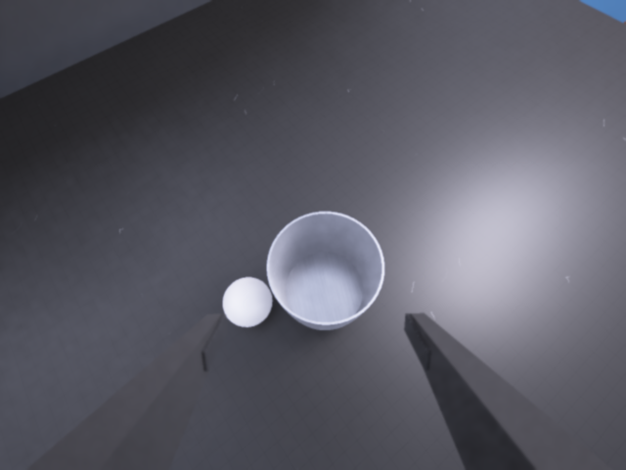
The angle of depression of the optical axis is 67°.
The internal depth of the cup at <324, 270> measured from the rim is 73 mm.
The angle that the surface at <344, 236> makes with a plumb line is 2°.
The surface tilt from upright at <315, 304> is 90°.
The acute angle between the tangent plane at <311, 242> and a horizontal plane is 86°.
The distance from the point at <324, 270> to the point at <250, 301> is 75 mm.
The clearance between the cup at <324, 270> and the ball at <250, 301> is 8 mm.
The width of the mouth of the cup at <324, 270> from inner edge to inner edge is 76 mm.
